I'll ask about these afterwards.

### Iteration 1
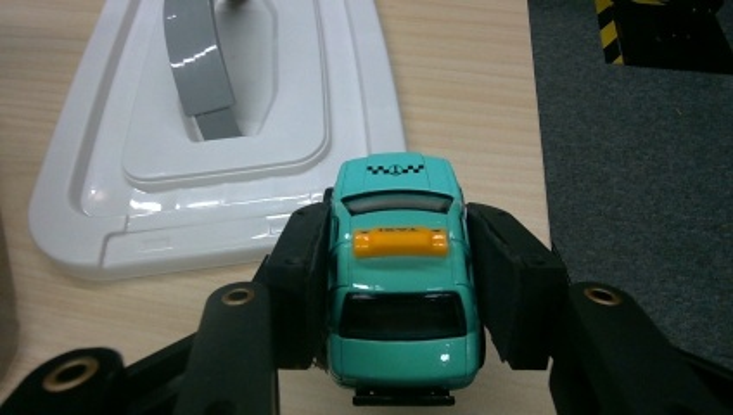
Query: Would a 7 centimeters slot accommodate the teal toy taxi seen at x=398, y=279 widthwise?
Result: Yep.

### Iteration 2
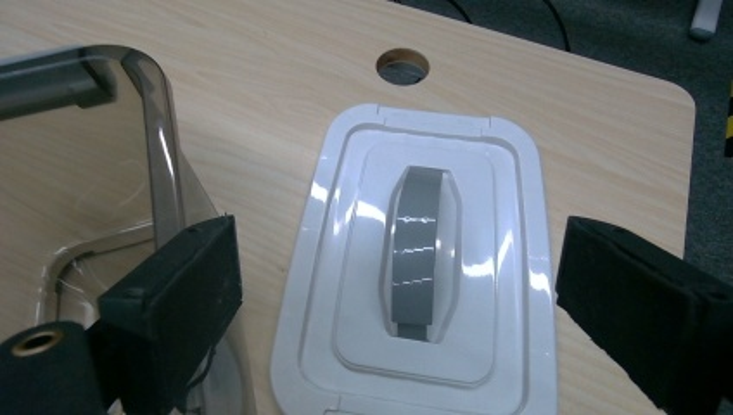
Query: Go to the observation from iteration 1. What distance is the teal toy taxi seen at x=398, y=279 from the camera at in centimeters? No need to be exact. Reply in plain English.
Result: From the look of it, the teal toy taxi seen at x=398, y=279 is 8 centimeters from the camera.
